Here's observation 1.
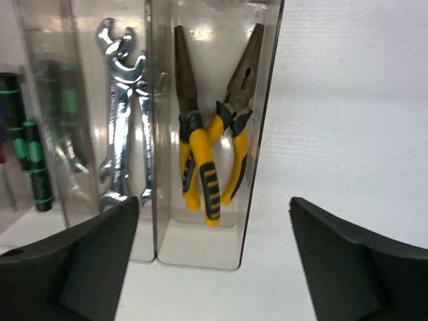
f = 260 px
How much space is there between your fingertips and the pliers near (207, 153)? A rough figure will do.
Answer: 8 cm
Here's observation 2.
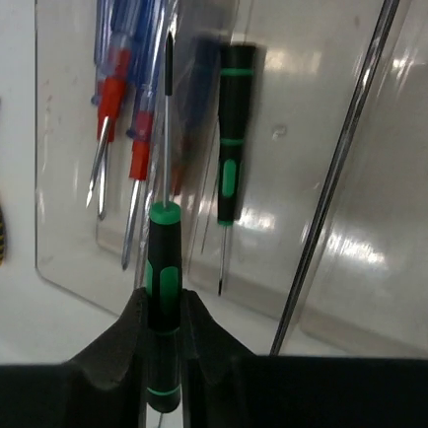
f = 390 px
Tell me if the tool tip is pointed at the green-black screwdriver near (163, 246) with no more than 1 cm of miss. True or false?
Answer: false
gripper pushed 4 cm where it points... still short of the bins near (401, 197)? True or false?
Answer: true
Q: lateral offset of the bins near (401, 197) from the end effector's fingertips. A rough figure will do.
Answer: 12 cm right
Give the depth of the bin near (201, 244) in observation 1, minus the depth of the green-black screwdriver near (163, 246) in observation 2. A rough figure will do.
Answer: 17 cm
